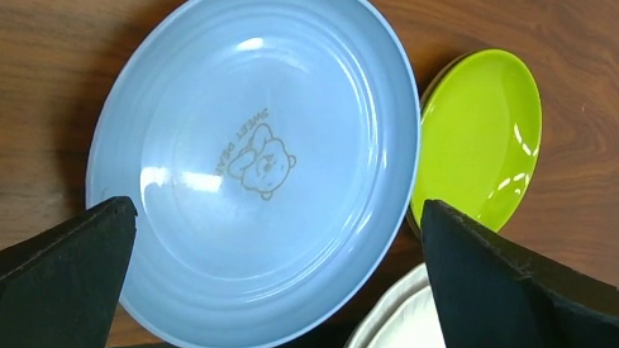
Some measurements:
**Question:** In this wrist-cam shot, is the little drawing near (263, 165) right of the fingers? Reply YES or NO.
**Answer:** NO

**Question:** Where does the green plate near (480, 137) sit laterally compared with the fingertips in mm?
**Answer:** Should be 148 millimetres to the right.

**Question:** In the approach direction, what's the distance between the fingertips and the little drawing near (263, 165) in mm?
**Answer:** Close to 84 millimetres.

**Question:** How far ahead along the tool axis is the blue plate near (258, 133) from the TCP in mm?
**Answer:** That'd be 93 millimetres.

